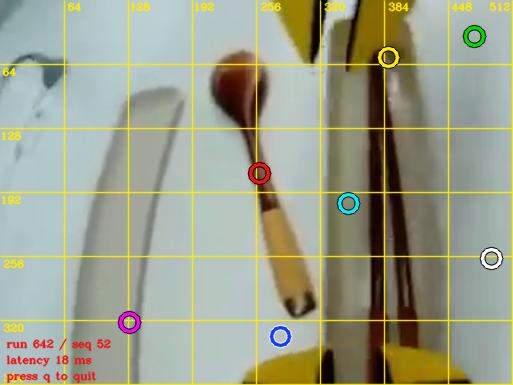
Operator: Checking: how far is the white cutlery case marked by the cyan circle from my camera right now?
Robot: ~17.1 cm
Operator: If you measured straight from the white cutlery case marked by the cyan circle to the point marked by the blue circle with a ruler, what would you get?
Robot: ~7.6 cm
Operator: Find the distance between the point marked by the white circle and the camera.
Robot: ~13.6 cm
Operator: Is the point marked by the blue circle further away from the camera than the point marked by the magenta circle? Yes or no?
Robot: no
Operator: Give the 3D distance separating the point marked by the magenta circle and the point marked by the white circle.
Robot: ~20.4 cm
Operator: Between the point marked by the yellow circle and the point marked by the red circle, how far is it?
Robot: ~11.1 cm
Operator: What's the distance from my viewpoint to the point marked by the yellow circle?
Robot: ~19.7 cm
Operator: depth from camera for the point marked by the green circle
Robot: ~19.0 cm
